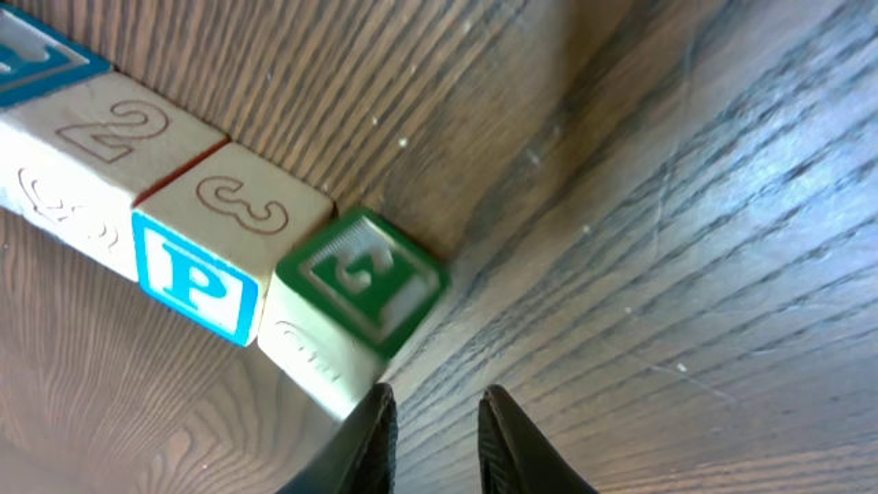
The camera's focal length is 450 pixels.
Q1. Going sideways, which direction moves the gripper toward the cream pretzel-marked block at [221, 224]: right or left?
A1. Left.

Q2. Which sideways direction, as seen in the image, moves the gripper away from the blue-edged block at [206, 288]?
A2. Right.

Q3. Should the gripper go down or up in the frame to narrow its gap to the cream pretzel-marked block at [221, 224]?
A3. Up.

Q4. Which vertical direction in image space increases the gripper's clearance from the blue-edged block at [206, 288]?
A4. Down.

